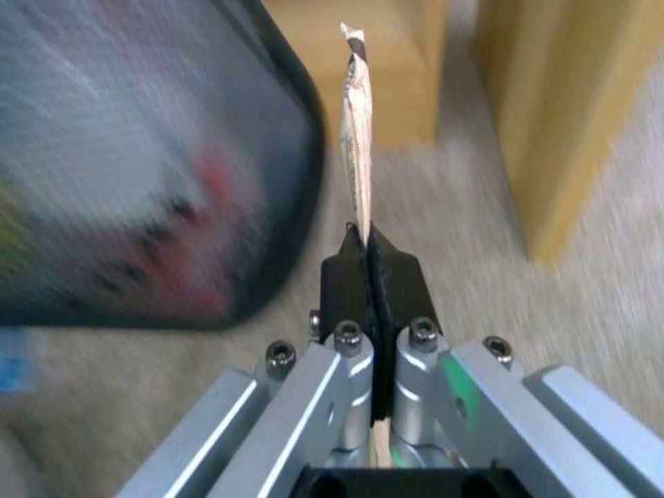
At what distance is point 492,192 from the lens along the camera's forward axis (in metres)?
0.419

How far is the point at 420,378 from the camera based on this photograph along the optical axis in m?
0.087

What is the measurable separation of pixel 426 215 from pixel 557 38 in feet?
0.601

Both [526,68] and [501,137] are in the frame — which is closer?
[526,68]

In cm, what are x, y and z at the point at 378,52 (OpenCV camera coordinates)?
(5.7, -19.5, 43.9)

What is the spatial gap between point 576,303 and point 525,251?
0.062m

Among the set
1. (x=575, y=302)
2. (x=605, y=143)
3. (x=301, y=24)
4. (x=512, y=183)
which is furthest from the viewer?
(x=301, y=24)

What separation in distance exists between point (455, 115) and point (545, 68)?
0.170 meters

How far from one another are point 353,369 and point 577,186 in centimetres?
30.3

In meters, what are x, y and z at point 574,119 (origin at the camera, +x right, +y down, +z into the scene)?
(0.205, -0.084, 0.284)

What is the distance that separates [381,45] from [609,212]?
1.036ft

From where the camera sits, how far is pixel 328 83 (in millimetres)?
431

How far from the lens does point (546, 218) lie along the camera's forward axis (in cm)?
33.6

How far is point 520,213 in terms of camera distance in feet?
1.287

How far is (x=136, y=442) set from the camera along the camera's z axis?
0.336m

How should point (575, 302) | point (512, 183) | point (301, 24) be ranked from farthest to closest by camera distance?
point (301, 24) > point (512, 183) > point (575, 302)

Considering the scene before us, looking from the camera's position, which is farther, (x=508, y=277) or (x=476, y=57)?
(x=476, y=57)

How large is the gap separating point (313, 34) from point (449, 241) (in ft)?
0.961

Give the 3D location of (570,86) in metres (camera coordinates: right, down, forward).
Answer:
(0.205, -0.107, 0.290)

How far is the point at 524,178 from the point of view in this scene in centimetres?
38.1

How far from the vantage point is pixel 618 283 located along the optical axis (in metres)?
0.340

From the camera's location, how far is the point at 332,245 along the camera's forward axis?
41.5 cm

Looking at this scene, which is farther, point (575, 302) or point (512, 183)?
point (512, 183)
